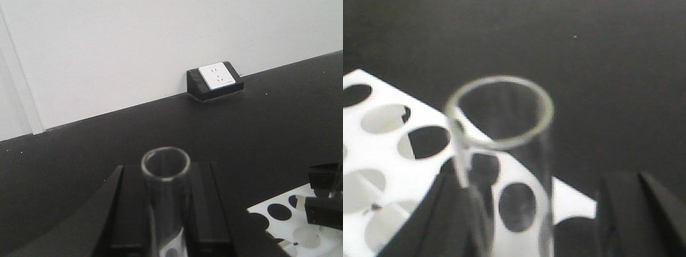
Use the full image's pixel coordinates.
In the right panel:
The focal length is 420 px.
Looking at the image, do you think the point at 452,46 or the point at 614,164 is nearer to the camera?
the point at 614,164

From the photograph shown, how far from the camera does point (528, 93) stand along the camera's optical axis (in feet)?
0.325

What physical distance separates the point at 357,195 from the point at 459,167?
0.110 m

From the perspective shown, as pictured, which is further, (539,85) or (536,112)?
(539,85)

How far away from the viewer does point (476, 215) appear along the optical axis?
91mm

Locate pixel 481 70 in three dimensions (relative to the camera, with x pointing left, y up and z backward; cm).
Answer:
(3.2, 5.7, -40.9)

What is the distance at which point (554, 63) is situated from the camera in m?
0.409

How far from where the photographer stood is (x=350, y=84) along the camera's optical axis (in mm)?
233

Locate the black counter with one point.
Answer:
(677,53)

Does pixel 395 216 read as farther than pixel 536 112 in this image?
Yes

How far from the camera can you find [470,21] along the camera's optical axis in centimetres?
48.7

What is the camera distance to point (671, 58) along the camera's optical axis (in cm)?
40.1

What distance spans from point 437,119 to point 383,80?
0.219 meters

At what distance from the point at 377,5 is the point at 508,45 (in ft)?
0.673

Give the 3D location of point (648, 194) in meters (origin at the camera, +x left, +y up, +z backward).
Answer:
(-0.031, -0.015, -0.098)

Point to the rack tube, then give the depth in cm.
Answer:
(500,148), 7.9 cm

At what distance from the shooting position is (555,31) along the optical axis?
0.457m

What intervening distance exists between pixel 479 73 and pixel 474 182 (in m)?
0.326

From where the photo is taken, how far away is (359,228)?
166 millimetres
